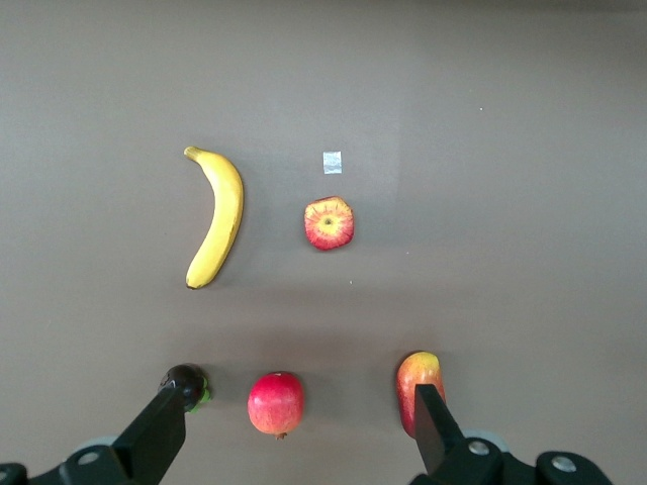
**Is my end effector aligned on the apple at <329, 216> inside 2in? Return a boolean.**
false

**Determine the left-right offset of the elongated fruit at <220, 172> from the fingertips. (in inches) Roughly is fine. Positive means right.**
-5

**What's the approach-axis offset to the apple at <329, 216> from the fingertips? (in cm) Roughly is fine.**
33

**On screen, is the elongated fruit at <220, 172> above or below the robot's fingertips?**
above

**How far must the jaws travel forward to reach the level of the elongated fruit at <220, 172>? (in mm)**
359

